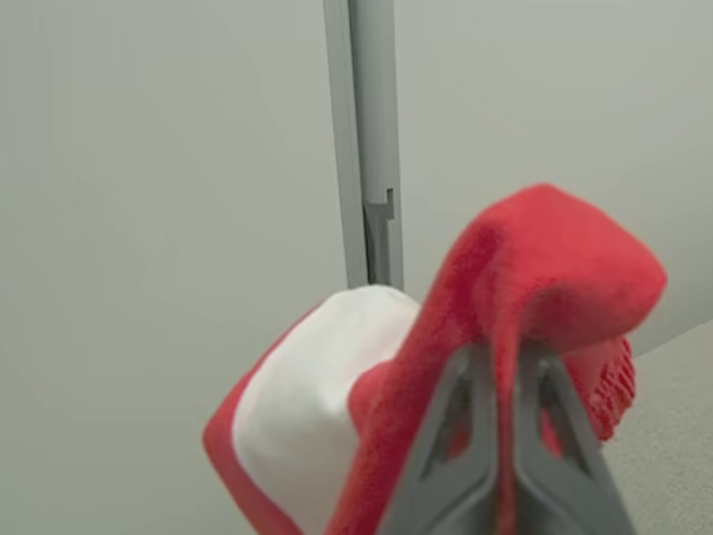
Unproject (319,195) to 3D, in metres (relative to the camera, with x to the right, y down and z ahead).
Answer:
(-0.034, -0.072, 0.760)

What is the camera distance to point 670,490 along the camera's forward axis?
1.624 ft

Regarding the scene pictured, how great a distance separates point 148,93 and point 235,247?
0.152 m

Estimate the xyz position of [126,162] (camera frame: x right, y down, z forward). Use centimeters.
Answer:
(-18.2, -8.5, 65.5)

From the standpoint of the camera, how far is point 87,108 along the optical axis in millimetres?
630

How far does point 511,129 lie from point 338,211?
0.246m

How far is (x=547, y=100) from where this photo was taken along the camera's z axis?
2.915ft

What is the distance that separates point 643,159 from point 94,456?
2.601 ft

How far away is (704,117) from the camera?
3.538ft

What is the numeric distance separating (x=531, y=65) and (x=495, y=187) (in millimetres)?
151

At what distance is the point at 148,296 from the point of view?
0.691 metres

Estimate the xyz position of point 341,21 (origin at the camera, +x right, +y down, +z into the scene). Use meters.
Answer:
(-0.011, -0.235, 0.733)

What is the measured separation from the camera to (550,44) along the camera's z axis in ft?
2.843

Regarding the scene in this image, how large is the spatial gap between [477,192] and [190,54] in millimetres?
350

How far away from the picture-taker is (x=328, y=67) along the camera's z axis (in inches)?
28.86

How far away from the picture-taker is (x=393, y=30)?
0.755 m

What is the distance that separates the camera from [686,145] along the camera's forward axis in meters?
1.071
